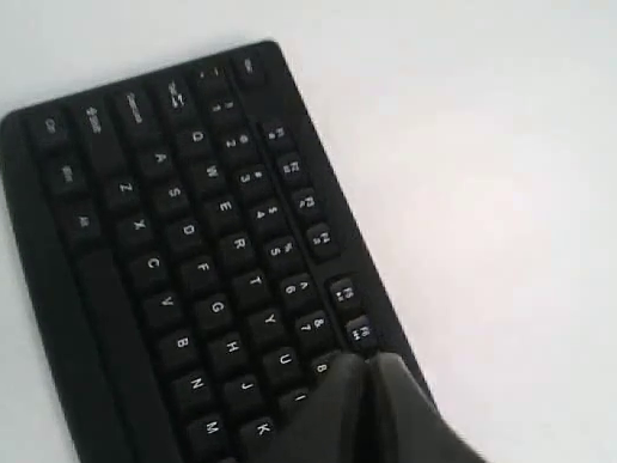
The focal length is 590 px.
The distance from the camera to the keyboard located at x=201, y=275 is 256 mm.
The horizontal offset in the image from the tool tip to the keyboard located at x=201, y=275 is 68 mm to the left.
